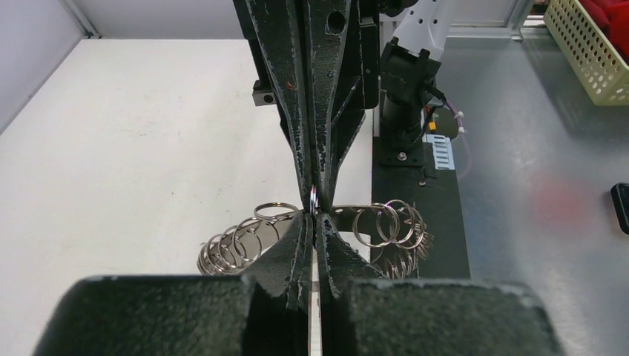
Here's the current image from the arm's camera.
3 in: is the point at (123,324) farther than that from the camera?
nope
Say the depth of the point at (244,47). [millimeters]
about 658 mm
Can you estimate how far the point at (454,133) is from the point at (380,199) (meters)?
about 0.185 m
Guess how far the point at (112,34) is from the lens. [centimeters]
about 75.8 cm
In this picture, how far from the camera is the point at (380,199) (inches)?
about 18.4 in
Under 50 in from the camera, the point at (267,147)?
yep
